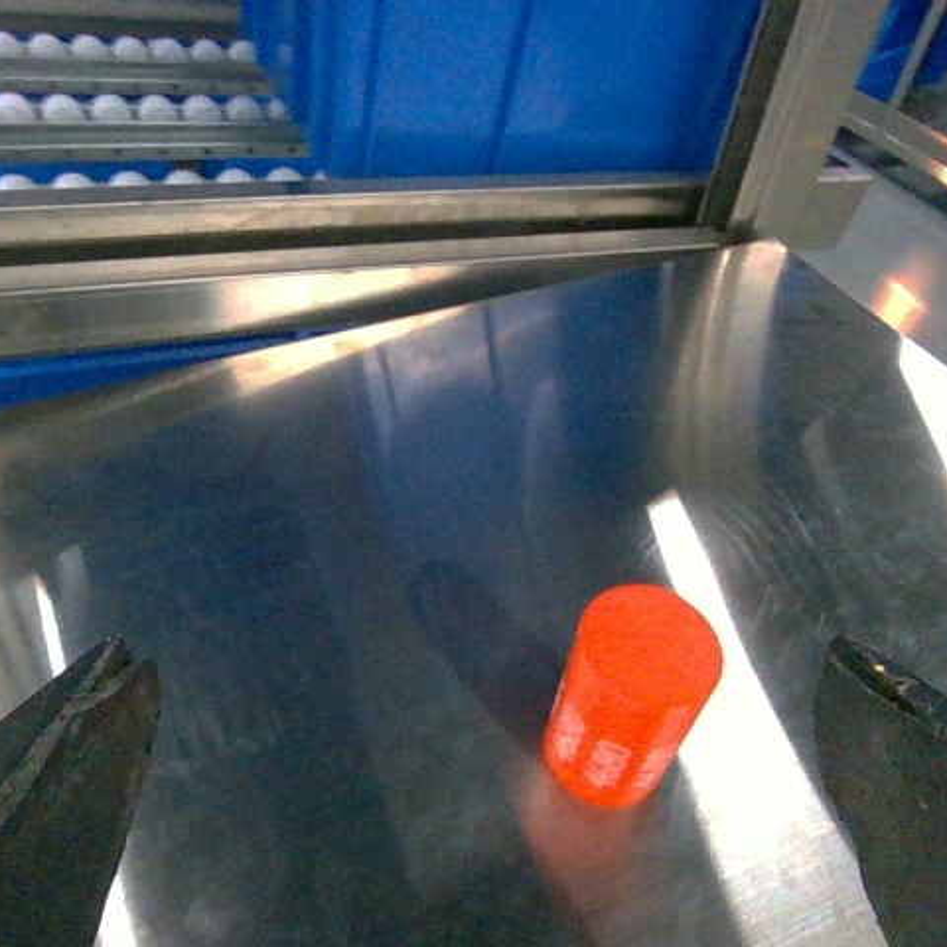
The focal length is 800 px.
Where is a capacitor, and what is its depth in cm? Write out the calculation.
Location: (630, 691)
Edge pixels: (566, 659), (686, 731)
Span in the image = sqrt((686 - 566)**2 + (731 - 659)**2) = 140 px
Actual span ~ 4.4 cm
Distance = focal length * actual span / span in the image = 800 * 4.4 / 140 = 25.1 cm
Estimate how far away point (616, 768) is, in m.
0.277
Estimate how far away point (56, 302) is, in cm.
45.0
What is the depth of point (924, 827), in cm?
8.0
